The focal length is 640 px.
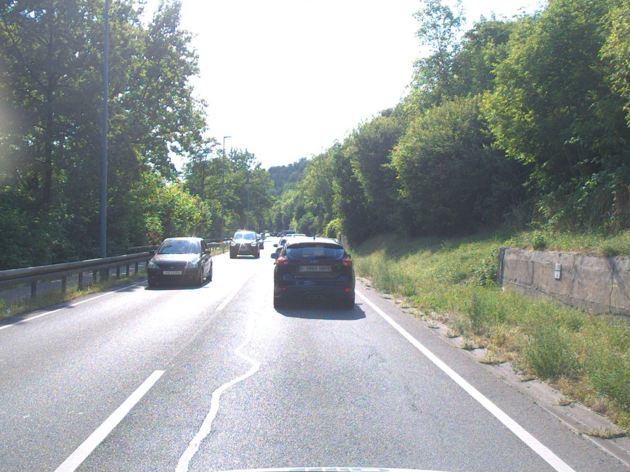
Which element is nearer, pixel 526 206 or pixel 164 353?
pixel 164 353

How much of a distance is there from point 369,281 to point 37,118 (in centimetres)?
1823

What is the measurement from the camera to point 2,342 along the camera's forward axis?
9114 millimetres

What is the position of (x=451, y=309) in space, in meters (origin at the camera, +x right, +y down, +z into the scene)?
(2.48, 1.28, 11.59)

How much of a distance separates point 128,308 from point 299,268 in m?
3.69

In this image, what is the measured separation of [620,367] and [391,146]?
1140 inches

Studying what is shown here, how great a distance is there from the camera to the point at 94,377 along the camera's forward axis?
6.88 meters

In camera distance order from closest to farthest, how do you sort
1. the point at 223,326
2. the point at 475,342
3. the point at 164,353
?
the point at 164,353 → the point at 475,342 → the point at 223,326

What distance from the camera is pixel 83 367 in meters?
7.43

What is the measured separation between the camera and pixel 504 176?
24.0 metres

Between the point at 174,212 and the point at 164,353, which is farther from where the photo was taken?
the point at 174,212

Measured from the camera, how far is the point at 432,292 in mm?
15799

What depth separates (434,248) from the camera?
25625mm

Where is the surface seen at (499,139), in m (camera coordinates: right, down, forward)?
(6.02, -3.02, 20.90)

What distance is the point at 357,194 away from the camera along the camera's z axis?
4544 centimetres

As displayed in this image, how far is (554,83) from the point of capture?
17871 millimetres

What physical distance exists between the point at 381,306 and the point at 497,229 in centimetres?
1136

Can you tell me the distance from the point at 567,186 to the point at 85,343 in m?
14.6

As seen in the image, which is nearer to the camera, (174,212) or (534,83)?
(534,83)

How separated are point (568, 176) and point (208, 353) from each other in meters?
15.9

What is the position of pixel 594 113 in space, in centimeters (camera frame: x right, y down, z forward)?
(655, -274, 1498)

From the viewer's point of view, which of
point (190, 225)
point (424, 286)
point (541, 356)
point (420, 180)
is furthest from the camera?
point (190, 225)

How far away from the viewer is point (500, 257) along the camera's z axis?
15.0 meters
